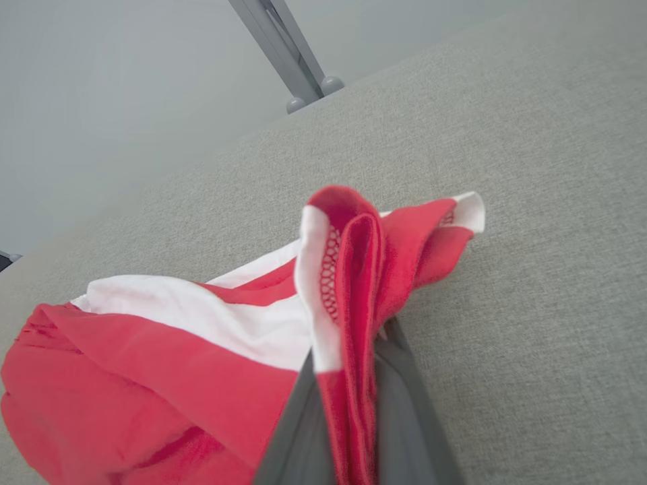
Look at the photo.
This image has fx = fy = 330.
Q: Which one's nearer, point x=516, y=362 or point x=364, y=147?
A: point x=516, y=362
Q: What's the camera's distance to point x=247, y=59 (inches)? Round it.
A: roughly 22 in
Q: How far off is point x=182, y=183 from whoever took this picture (inches)? Round it.
A: roughly 15 in
Q: I'd like to know the distance between point x=182, y=183 and point x=537, y=421. (Unit: inches) Round it.
A: roughly 15 in
Q: Give me the range from the camera to point x=357, y=136. (Unit: inches) Round it.
A: roughly 11 in
Q: What is the distance between the camera and point x=537, y=421 (inches)? Round it.
A: roughly 5 in
Q: the depth at point x=571, y=166 (inches)? Round it.
A: roughly 6 in
